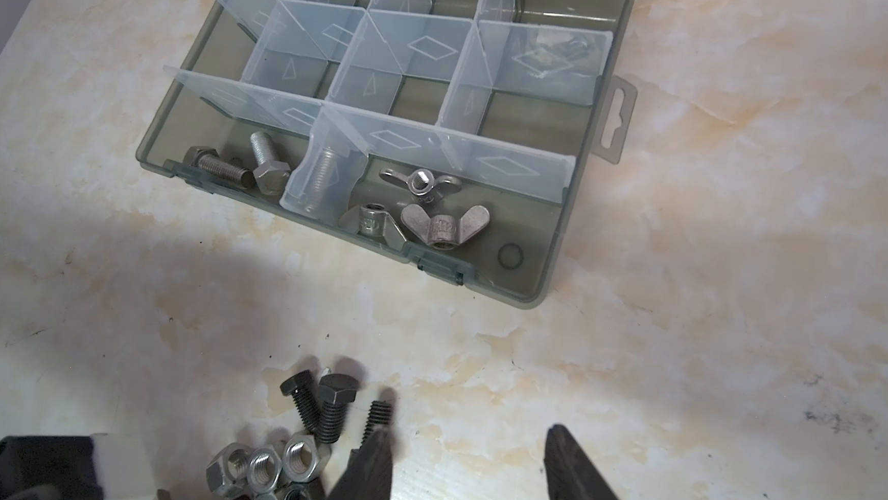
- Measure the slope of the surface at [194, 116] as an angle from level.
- approx. 89°
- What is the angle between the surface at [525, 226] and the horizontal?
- approx. 2°
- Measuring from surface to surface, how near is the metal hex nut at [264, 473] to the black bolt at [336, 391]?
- approx. 2.9 centimeters
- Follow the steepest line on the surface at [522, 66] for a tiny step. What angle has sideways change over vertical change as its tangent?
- approx. 2°
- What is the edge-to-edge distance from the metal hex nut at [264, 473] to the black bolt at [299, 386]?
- approx. 2.1 centimeters
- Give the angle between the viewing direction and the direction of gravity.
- approx. 23°
